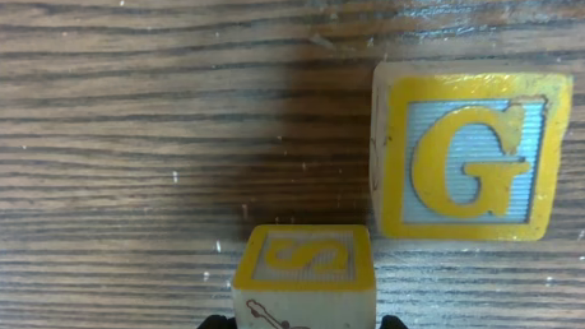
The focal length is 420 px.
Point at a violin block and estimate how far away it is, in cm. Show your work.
Pixel: (305, 290)
Edges: (235, 314), (375, 314)
Size in pixels = 375 − 235 = 140 px
Physical size ≈ 3.0 cm
Depth = focal length × physical size / size in pixels = 420 × 3.0 / 140 = 9.0 cm
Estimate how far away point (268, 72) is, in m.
0.10
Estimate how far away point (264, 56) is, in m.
0.10
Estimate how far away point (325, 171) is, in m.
0.11
